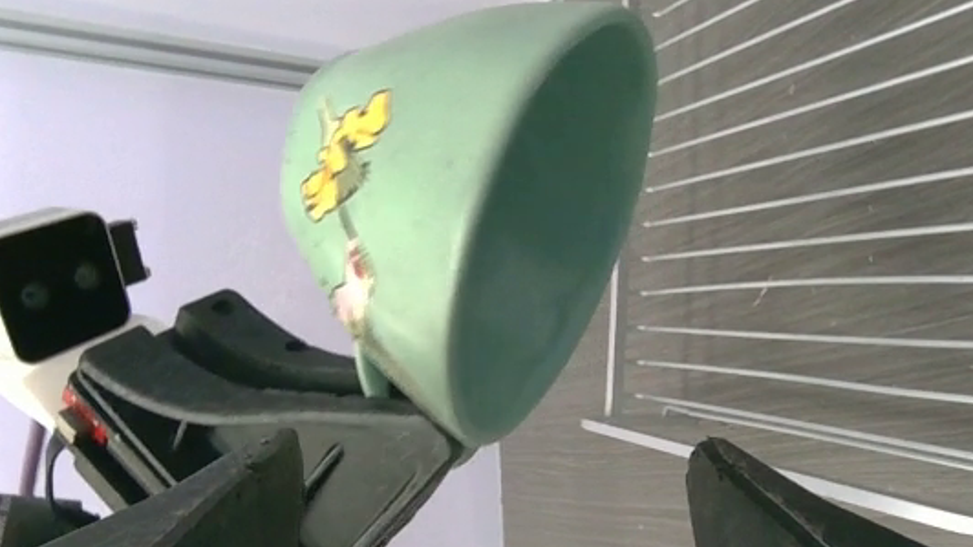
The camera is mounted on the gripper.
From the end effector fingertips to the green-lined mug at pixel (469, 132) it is 58 millimetres.
